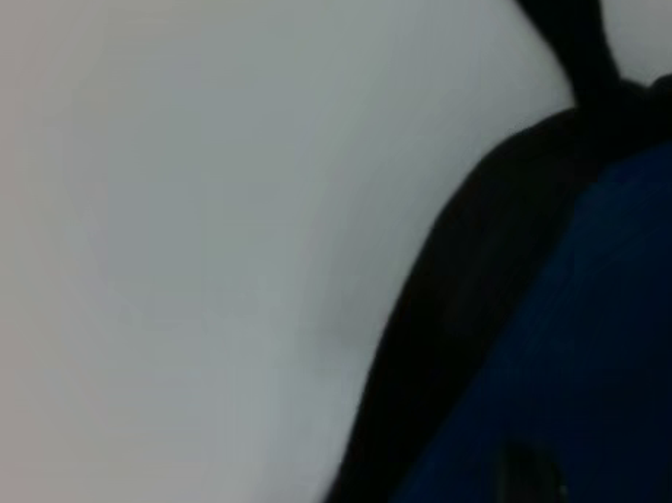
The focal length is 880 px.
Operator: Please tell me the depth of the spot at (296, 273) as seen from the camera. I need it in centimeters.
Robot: 17
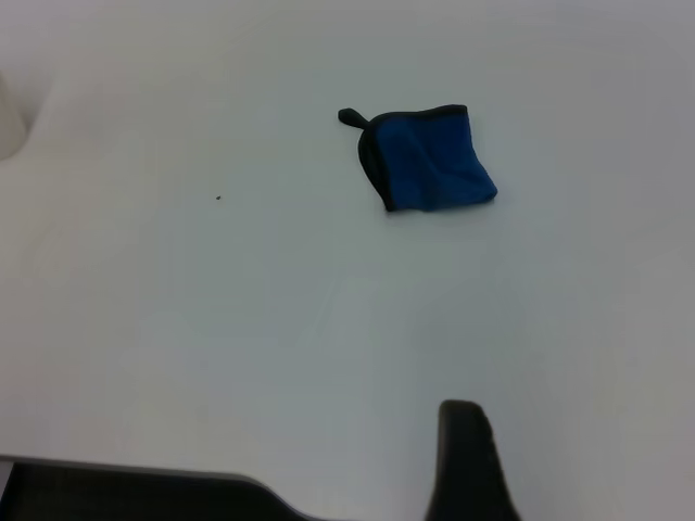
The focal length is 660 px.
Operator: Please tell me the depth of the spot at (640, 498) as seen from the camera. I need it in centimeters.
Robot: 45
